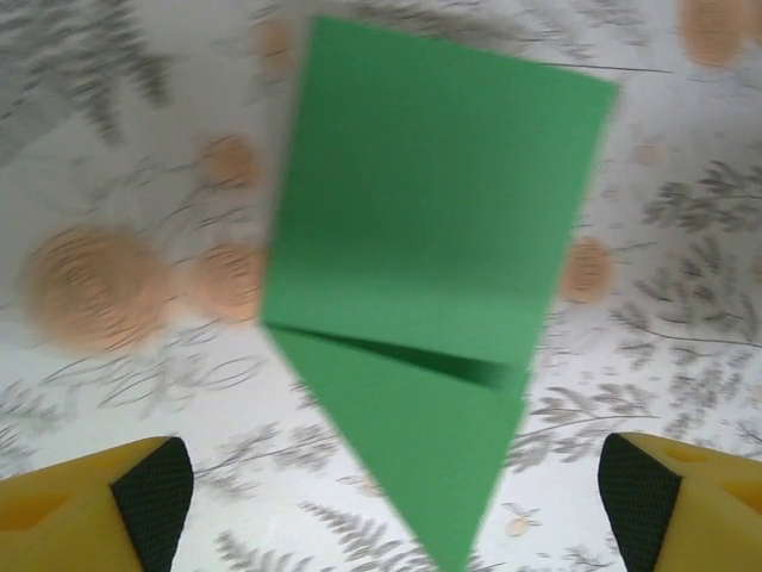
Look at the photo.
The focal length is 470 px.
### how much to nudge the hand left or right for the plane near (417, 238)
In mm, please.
9 mm to the right.

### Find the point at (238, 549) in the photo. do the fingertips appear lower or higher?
Higher.

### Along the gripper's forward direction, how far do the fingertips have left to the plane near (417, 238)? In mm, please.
About 76 mm.

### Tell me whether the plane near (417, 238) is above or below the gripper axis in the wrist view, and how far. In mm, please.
19 mm up.

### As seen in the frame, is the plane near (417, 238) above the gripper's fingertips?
Yes.

